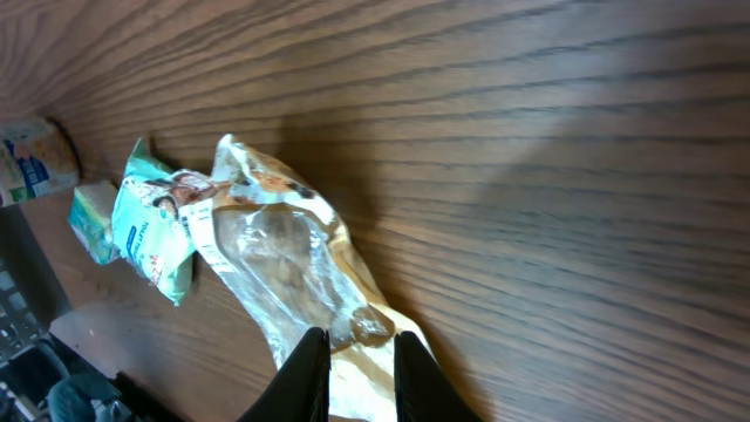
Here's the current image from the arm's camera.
Q1. Measuring how far the Knorr jar is from the teal packet @ 152,236, with the tape's end hooked on the teal packet @ 152,236, which way does the tape run across the photo: left or right?
A) left B) right
A1. A

Q2. Would turning the camera to the left make the Knorr jar drift toward the edge of the frame?
A) yes B) no
A2. B

Q3. If you spun the picture half a turn, which of the Knorr jar or the teal packet @ 152,236 would sit lower in the frame?
A) the Knorr jar B) the teal packet
A3. A

Q4. If the photo is cropped starting at the lower edge, would the teal packet @ 152,236 be removed before the Knorr jar?
A) no B) yes
A4. B

Q5. In standard image coordinates, is the x value of the teal packet @ 152,236 greater than half the image width?
A) no B) yes
A5. A

